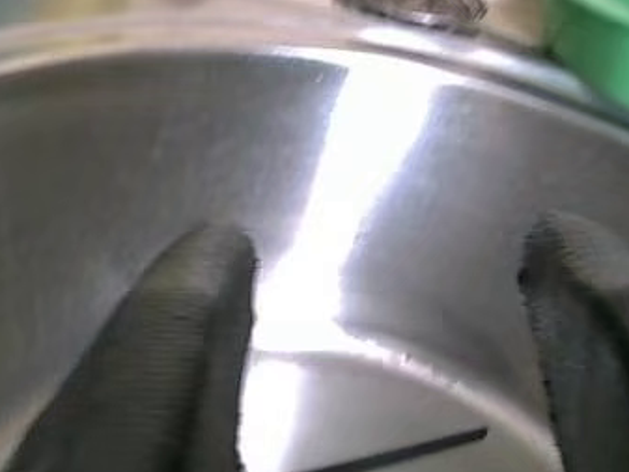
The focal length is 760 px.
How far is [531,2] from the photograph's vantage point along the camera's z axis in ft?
1.212

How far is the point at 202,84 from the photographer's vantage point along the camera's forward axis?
29.8 cm

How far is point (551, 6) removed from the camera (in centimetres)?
33.5

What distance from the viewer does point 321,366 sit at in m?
0.369

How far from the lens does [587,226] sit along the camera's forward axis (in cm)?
9.1

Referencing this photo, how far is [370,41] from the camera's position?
0.325m

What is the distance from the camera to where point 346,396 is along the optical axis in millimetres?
368

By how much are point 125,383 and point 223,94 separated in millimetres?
249

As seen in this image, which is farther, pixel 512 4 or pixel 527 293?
pixel 512 4

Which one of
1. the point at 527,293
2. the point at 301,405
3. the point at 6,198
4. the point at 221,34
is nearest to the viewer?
the point at 527,293

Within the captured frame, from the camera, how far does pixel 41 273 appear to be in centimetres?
27.9

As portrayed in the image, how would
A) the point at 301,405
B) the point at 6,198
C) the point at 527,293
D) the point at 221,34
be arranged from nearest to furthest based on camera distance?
1. the point at 527,293
2. the point at 6,198
3. the point at 221,34
4. the point at 301,405

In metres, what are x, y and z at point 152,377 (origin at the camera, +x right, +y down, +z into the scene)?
(-0.014, 0.012, 0.064)

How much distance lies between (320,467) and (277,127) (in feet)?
0.524

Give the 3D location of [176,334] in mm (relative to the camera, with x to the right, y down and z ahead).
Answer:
(-12, 9, 69)

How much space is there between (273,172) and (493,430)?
162 mm

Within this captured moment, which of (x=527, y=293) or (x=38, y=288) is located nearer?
(x=527, y=293)

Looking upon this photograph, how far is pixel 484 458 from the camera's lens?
357 millimetres

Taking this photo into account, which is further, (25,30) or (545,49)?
(545,49)

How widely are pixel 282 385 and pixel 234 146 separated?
12.4 cm

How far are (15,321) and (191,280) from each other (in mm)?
224

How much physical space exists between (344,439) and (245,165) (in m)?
0.141

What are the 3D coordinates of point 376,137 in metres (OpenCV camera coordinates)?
(0.027, -0.043, 0.323)
